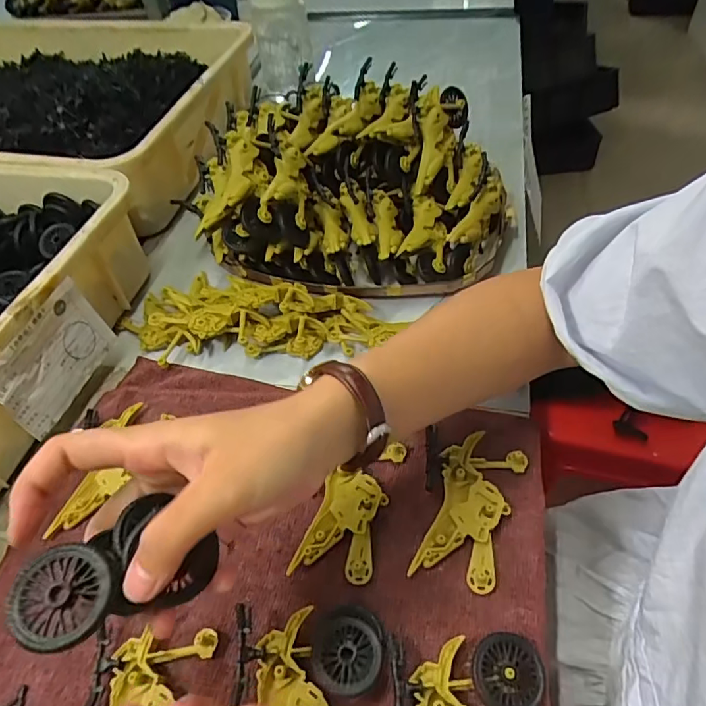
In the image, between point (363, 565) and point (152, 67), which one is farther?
point (152, 67)

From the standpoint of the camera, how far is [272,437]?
220 millimetres

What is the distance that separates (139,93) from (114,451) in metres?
0.58

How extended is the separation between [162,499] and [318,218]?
325 millimetres

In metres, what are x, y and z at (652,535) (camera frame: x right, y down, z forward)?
(0.231, 0.141, 0.404)

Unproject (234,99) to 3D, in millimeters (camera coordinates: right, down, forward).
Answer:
(-149, -320, 660)

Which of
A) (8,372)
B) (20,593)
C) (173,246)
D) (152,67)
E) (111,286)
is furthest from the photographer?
(152,67)

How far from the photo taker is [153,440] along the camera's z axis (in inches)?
8.82

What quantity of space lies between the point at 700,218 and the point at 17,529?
31.6cm

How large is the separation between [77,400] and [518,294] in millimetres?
350

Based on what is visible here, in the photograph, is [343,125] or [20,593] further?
[343,125]

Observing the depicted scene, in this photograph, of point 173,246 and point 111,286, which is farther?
point 173,246

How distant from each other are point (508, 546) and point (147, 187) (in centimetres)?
45.2

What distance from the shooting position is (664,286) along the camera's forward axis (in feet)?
0.83

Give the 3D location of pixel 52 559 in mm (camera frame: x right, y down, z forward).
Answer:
(-118, 81, 205)

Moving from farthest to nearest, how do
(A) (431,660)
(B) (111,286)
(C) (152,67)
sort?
1. (C) (152,67)
2. (B) (111,286)
3. (A) (431,660)

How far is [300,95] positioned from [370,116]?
0.07m

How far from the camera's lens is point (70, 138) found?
24.08 inches

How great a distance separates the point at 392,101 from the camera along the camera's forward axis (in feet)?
1.67

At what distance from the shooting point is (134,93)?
64.8cm

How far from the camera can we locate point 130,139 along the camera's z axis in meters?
0.64

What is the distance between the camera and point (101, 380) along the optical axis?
1.444ft

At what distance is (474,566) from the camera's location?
1.034 ft
